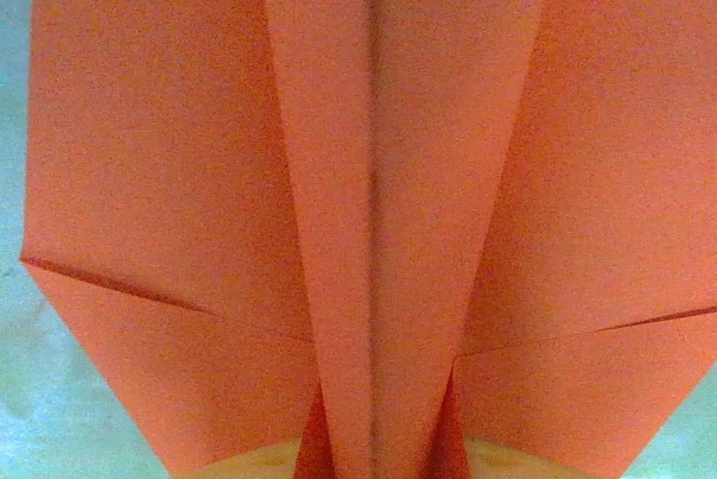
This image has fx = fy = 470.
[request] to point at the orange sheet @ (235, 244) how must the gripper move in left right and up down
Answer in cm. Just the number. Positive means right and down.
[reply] [-2.7, -3.8]
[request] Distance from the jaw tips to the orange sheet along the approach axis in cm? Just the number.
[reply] 0.7
